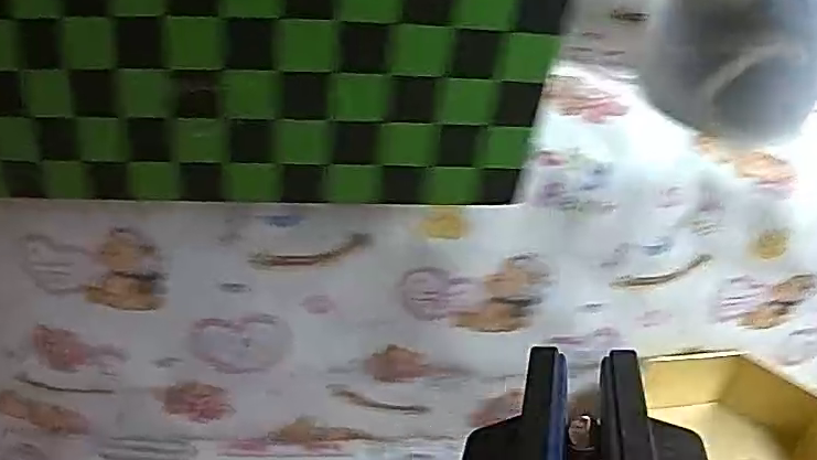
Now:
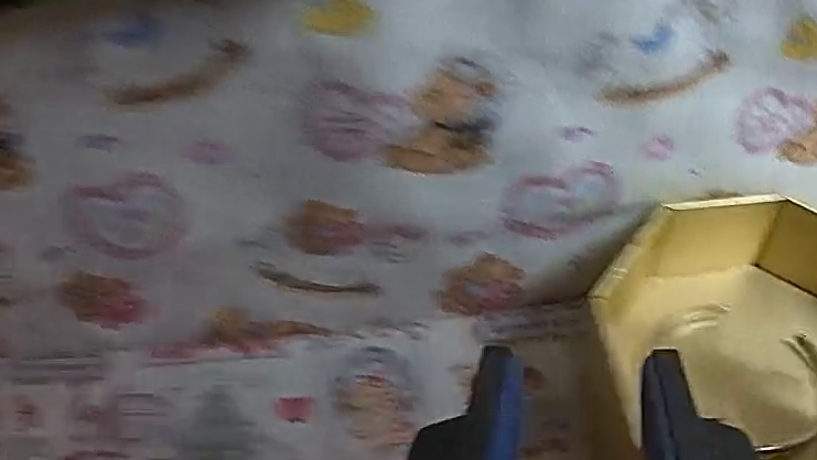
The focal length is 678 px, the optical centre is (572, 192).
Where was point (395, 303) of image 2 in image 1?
[438, 421]
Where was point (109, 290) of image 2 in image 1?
[204, 393]
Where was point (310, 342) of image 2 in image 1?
[367, 446]
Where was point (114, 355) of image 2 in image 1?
[197, 444]
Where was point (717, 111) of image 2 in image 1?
[698, 293]
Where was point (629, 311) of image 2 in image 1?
hidden
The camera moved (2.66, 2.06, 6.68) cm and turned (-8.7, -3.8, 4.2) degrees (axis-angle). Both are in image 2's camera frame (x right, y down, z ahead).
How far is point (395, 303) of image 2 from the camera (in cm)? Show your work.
Match in image 1: (438, 421)
Lens distortion: too large to triangulate
Depth by eye: about 22.3 cm
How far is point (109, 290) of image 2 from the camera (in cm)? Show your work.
Match in image 1: (204, 393)
Lens distortion: too large to triangulate
Depth by eye: about 17.8 cm
